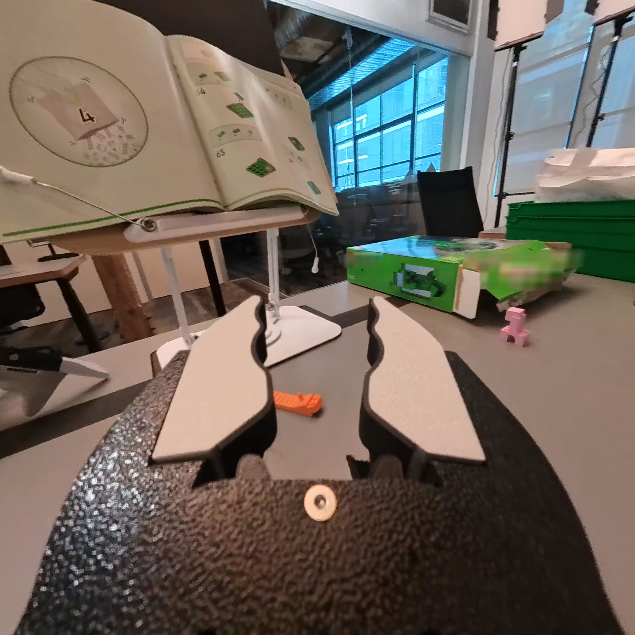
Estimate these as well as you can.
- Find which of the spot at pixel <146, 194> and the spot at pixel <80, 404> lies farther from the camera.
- My answer is the spot at pixel <80, 404>.
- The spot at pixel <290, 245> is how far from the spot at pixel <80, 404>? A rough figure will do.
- ~123 in
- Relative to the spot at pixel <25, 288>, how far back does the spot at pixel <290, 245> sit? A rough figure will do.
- Roughly 80 in farther from the camera.
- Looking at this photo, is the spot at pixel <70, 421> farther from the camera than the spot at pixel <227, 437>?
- yes
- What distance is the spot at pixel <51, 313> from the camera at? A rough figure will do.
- About 113 in.
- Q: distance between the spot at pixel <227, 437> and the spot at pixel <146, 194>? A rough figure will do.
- It's about 10 in.
